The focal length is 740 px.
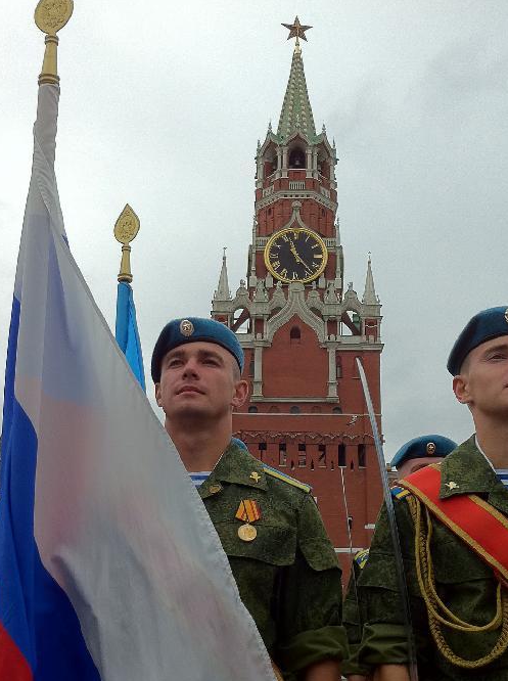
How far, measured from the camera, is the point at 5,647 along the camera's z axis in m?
2.38

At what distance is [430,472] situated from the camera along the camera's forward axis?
3.25 m

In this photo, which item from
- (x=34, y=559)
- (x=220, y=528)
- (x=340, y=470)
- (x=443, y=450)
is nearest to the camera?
(x=34, y=559)

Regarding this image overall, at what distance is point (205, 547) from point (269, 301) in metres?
40.3

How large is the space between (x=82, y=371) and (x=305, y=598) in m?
1.32

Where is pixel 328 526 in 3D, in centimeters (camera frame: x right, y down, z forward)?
(386, 961, 3757)

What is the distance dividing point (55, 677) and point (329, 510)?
3683 centimetres

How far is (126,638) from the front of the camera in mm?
2541

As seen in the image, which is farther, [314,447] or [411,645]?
[314,447]

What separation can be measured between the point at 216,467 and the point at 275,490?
29 cm

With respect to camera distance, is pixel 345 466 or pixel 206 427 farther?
pixel 345 466

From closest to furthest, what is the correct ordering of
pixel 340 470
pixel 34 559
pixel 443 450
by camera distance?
1. pixel 34 559
2. pixel 443 450
3. pixel 340 470

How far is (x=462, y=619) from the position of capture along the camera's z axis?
282 cm

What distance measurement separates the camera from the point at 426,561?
9.64 ft

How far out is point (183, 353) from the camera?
3572 millimetres

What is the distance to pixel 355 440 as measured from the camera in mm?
38920

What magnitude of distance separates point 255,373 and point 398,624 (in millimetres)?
37794

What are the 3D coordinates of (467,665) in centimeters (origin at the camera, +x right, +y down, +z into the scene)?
(81, 123, 271)

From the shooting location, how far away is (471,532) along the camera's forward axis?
2.90 metres

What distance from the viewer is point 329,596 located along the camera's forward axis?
3050 mm

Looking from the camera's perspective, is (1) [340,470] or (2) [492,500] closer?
(2) [492,500]

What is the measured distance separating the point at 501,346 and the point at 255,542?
138cm

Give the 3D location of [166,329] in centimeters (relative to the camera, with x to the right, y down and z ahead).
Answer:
(-44, -5, 376)
